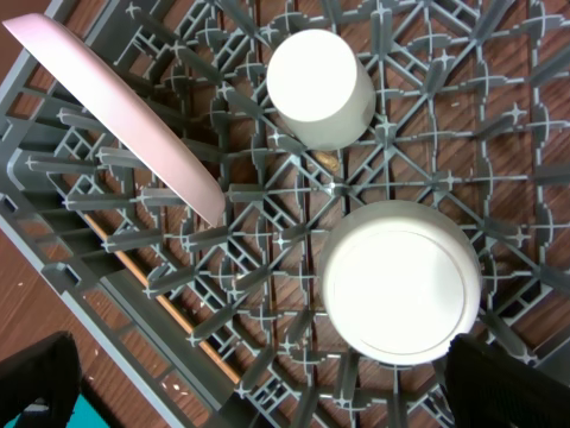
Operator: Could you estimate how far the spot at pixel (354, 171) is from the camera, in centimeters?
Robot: 33.8
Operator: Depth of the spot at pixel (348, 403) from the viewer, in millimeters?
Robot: 298
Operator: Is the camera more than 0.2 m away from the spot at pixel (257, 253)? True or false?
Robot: True.
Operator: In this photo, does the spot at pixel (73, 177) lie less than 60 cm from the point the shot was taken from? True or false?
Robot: True.
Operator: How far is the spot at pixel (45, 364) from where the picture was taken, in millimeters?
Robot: 78
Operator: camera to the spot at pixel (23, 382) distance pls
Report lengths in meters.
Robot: 0.071
